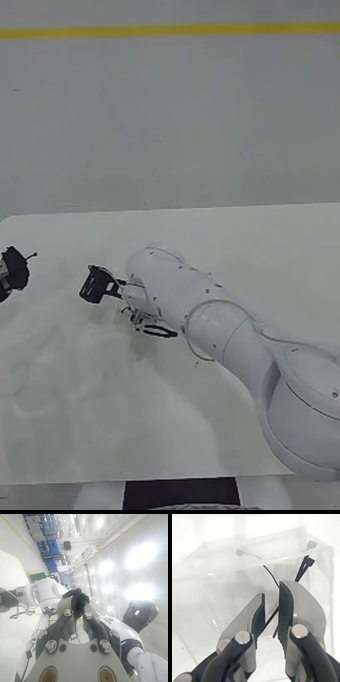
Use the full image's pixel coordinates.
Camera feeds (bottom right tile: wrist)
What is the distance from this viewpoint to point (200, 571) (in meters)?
0.125

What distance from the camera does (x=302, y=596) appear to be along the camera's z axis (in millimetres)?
99

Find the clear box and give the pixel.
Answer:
(178, 595)

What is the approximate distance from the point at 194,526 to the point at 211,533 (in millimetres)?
11

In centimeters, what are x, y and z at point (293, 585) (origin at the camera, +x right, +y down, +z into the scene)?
(2.5, -0.8, 10.7)

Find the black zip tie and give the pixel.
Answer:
(273, 578)

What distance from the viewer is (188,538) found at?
11.4 cm

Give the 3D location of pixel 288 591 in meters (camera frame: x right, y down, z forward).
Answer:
(0.021, -0.005, 0.103)

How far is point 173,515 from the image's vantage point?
0.107m

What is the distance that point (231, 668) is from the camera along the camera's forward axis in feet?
0.247

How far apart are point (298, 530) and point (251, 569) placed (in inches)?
1.68

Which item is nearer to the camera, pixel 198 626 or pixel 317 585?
pixel 317 585

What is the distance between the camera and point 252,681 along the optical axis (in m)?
0.194

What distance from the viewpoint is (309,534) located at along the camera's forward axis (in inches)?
4.32

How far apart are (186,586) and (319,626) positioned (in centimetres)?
10.1

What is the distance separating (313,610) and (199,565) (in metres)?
0.085

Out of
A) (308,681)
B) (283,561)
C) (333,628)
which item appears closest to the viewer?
(308,681)

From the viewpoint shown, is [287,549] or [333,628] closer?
[287,549]

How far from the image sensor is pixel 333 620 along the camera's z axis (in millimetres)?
147
